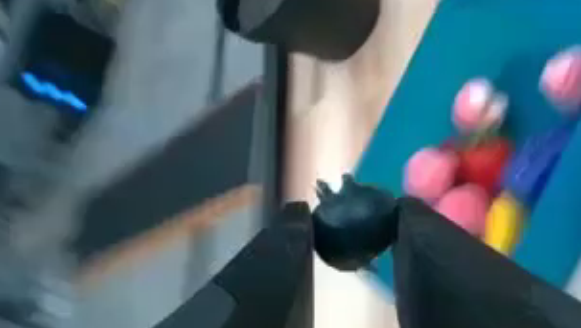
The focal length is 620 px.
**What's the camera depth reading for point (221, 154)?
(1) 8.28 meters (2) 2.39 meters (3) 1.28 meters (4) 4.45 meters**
(2) 2.39 meters

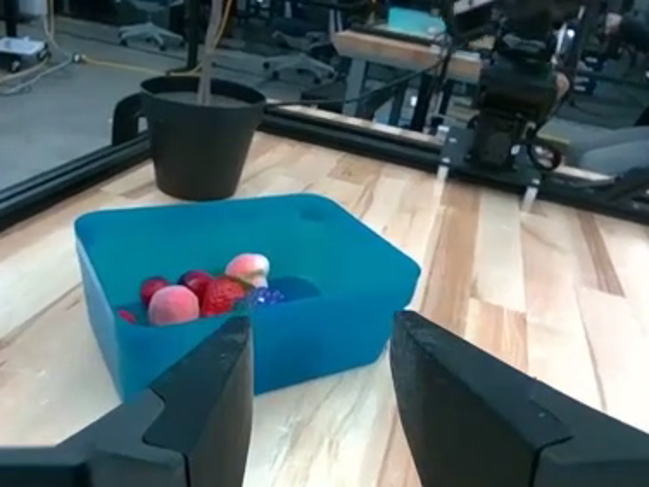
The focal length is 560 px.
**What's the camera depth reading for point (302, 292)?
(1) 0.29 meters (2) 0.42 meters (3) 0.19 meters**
(2) 0.42 meters

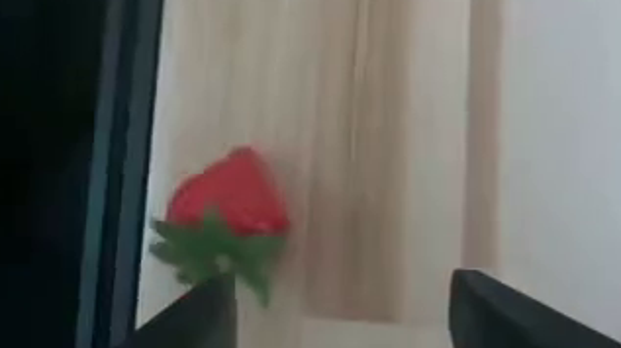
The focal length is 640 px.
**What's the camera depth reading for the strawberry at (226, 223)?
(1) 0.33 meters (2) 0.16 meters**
(2) 0.16 meters

